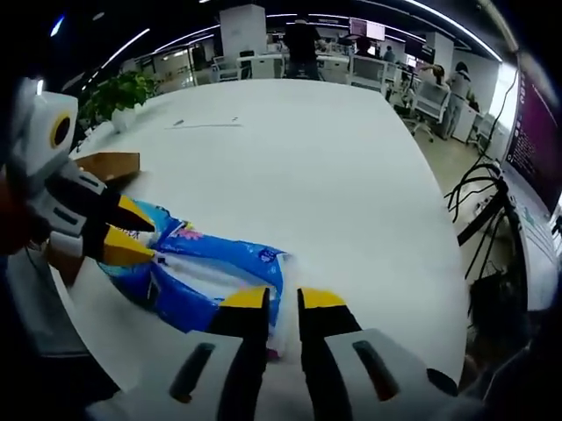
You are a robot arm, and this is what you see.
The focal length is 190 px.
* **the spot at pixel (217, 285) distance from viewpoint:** 0.128 metres
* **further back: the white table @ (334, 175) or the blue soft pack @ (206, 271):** The white table
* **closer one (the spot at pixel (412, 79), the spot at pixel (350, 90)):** The spot at pixel (350, 90)
